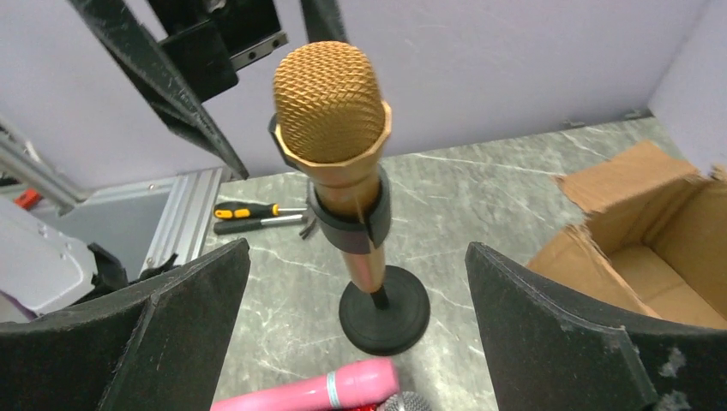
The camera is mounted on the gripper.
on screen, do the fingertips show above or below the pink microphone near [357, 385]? above
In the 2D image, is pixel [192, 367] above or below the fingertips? below
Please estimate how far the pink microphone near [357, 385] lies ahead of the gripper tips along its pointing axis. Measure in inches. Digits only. 0.7
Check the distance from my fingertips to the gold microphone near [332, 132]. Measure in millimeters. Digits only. 47
